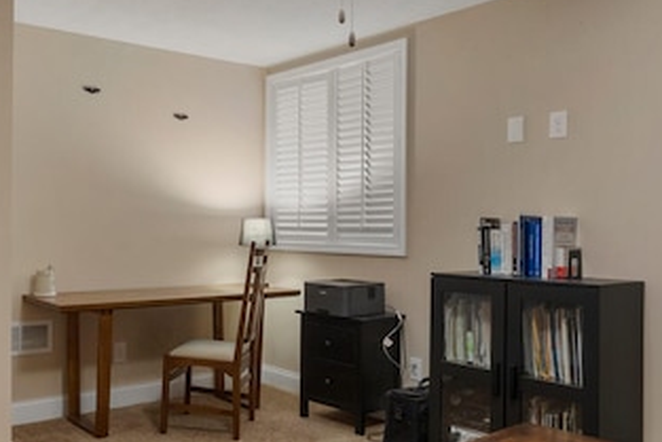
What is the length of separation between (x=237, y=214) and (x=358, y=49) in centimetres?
144

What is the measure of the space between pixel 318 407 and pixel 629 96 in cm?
253

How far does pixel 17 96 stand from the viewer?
3.79m

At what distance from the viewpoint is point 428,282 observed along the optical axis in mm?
4074

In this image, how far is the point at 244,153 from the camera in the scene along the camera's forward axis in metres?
4.99

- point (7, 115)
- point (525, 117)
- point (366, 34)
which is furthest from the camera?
point (366, 34)

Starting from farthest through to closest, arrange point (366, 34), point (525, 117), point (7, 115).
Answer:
point (366, 34) > point (525, 117) > point (7, 115)

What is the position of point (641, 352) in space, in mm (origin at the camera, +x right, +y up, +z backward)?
(1344, -591, -3258)

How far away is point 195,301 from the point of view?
3.85 m

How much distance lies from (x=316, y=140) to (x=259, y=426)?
198cm

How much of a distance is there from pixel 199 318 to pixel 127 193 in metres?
1.04

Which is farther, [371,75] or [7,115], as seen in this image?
[371,75]

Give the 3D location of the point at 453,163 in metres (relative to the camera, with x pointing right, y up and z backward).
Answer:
(0.66, 0.31, -3.98)

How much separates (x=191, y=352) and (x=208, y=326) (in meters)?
0.95

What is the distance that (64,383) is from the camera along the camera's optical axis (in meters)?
3.93

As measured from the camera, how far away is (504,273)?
3.50 meters

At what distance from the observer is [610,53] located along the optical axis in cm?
339

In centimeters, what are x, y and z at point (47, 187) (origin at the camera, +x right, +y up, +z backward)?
(-175, 21, -390)

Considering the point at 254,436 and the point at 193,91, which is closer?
the point at 254,436

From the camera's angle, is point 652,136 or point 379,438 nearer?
point 652,136

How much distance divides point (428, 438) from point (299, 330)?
1488 mm

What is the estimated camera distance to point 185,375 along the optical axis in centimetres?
441

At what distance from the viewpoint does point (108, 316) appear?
11.3 feet
